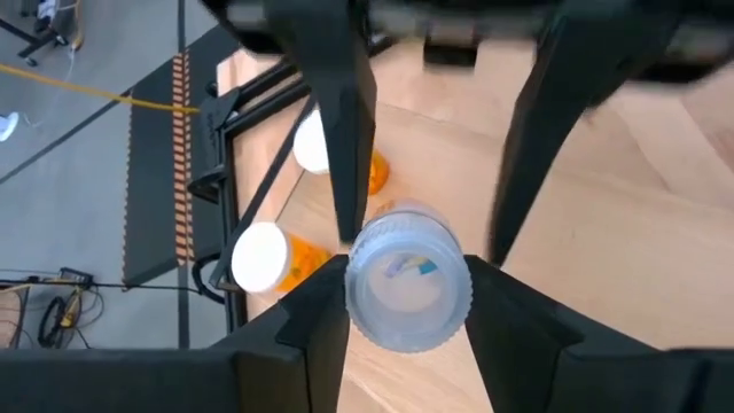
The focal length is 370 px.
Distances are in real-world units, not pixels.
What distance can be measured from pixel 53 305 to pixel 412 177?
2753 mm

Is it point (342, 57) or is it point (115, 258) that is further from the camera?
point (115, 258)

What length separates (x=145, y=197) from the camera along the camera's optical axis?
6.914 feet

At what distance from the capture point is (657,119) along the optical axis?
1.126 ft

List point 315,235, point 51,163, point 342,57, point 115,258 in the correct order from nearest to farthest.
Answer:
point 342,57
point 315,235
point 115,258
point 51,163

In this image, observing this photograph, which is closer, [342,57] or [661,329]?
[342,57]

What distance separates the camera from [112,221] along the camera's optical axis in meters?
2.20

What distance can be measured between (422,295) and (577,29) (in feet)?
0.26

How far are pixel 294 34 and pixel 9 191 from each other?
13.345ft

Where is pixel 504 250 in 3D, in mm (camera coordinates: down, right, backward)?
(12, 40, -112)

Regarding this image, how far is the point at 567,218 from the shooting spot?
0.22 meters

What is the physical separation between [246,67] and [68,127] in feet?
10.13

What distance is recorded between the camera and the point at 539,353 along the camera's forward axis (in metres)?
0.07

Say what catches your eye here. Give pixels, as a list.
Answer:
- clear cylindrical plastic medicine bottle (407, 291)

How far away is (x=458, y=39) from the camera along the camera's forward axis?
135 millimetres

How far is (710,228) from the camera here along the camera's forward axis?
19.0cm

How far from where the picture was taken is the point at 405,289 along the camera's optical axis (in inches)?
3.59

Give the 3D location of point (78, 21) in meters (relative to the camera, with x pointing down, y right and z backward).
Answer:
(-1.722, -2.660, -3.352)
